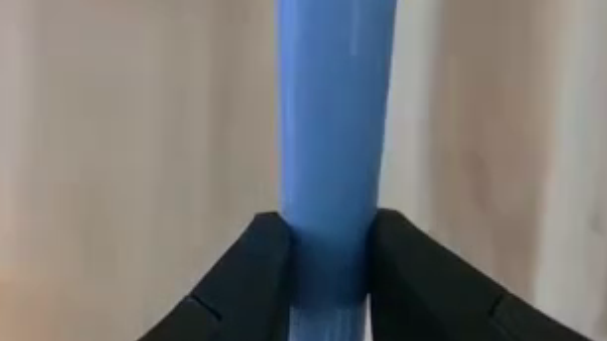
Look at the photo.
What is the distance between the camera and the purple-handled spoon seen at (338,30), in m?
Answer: Roughly 0.084 metres.
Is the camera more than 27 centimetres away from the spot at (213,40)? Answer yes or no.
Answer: No
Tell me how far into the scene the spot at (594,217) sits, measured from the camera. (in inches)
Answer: 8.7 inches.
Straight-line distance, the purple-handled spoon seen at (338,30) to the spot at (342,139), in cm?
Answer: About 1.5 centimetres.
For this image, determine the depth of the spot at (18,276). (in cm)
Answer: It's roughly 21.5 centimetres from the lens.
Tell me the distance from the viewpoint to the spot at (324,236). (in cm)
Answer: It's about 9.5 centimetres away.
